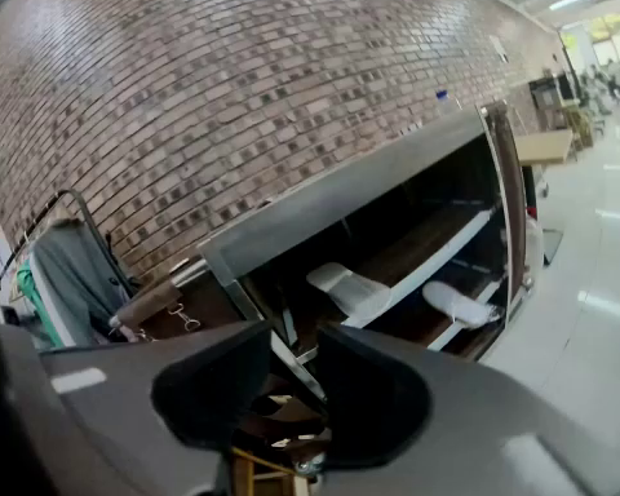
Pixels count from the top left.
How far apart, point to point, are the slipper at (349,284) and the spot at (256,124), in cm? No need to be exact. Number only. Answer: 69
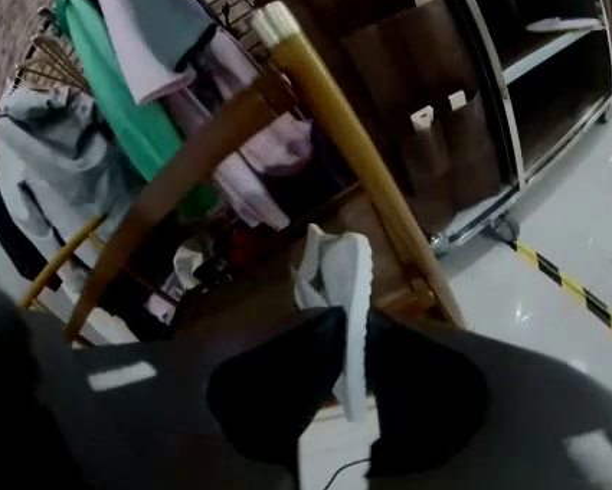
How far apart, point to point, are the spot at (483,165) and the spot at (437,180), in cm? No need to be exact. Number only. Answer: 13
